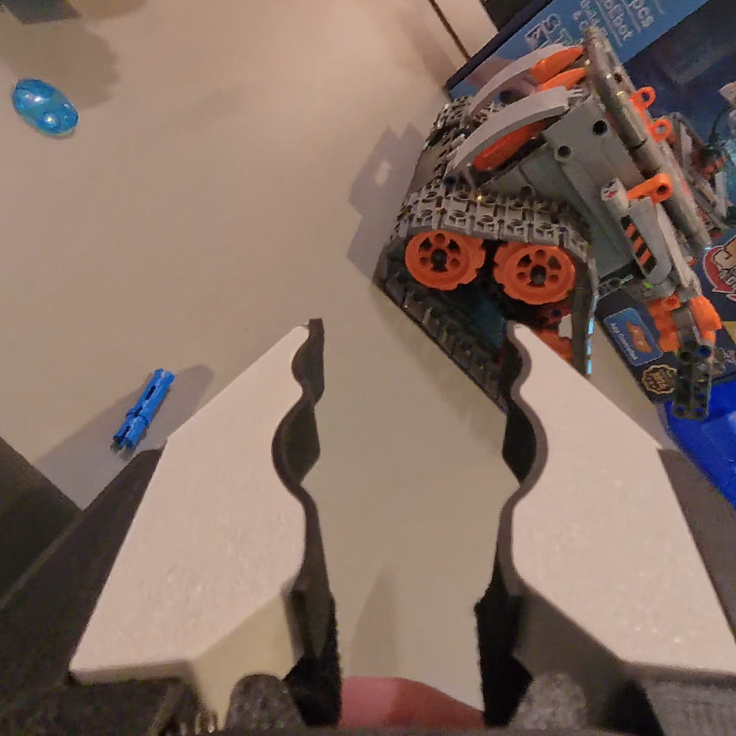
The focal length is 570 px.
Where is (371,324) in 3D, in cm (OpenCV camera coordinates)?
(0.3, -1.8, 24.3)

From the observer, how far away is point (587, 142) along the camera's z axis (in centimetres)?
22.5

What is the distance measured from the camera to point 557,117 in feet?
0.74

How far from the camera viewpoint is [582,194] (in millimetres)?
239

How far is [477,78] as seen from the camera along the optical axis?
0.41m

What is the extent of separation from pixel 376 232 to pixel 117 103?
12.0 cm

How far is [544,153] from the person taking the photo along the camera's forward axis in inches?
9.42

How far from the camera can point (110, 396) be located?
15.1 cm

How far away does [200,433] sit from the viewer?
9.7 centimetres

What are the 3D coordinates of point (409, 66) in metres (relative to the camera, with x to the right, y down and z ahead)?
(0.031, -0.206, 0.394)

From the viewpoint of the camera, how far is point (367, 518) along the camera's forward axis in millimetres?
195

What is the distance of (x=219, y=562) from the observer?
0.243 ft

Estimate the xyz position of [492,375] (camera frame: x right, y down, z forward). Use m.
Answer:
(0.066, 0.004, 0.290)
